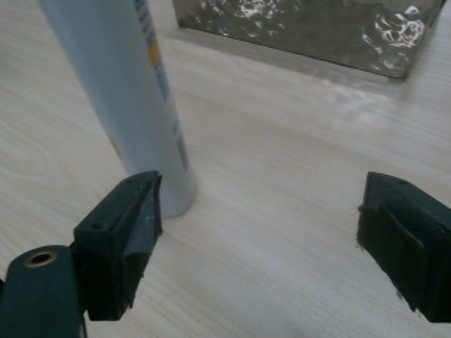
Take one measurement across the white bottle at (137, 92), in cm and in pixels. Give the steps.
Real span ≈ 3.3 cm
Endpoints: (97, 113), (165, 78)
Span in the image = √((165 - 97)² + (113 - 78)²) = 76 px
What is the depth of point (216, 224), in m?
0.185
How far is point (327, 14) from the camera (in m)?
0.253
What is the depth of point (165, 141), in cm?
15.1
